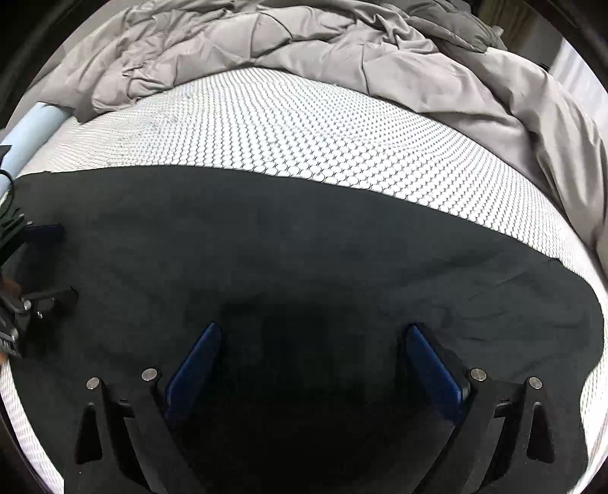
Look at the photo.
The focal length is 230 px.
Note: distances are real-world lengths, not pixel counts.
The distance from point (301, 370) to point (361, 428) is forty-three millimetres.
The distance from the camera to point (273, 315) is one hundred twenty millimetres.
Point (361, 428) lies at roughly eighty-six millimetres from the camera.
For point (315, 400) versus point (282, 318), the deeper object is point (282, 318).
